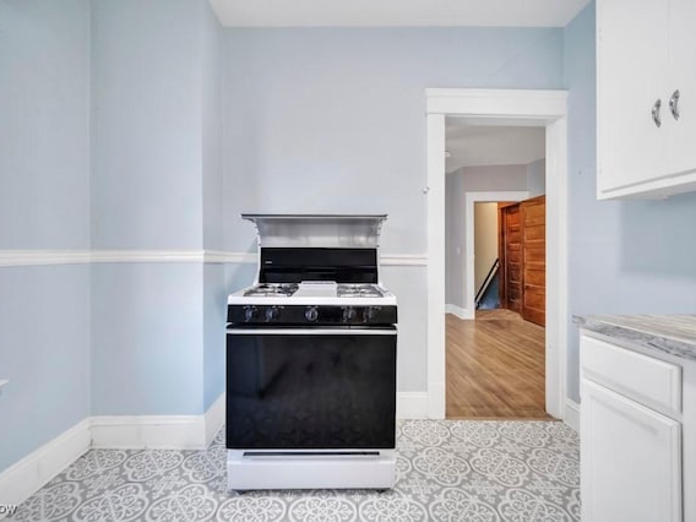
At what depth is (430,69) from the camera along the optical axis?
2.32m

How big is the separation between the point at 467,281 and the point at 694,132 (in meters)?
5.07

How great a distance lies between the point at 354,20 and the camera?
2242 millimetres

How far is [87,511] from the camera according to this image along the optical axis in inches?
56.1

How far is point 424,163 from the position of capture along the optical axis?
7.60 ft

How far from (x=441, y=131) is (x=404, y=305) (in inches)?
47.2

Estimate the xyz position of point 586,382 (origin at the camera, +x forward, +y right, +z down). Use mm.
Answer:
(1209, 830, 425)

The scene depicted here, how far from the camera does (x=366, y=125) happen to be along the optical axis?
231 cm

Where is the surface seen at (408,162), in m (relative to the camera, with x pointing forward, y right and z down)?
(2.32, 0.41, -0.67)

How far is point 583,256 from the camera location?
2140mm

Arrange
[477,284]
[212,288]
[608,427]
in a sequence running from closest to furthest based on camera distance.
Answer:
[608,427]
[212,288]
[477,284]

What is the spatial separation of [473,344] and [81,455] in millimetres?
3873

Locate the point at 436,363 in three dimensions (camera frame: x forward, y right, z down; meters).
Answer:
(2.30, 0.59, 0.69)

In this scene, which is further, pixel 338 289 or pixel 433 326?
pixel 433 326

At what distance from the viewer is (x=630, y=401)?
3.37 feet

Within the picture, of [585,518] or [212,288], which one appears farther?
[212,288]

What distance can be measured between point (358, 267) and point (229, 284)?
89 cm

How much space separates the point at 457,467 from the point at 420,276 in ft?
3.66

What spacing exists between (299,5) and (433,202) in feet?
4.89

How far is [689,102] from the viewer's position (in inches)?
44.0

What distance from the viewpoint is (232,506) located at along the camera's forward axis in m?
1.48

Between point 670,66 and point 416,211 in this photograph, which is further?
point 416,211

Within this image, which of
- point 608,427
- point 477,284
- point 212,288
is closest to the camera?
point 608,427
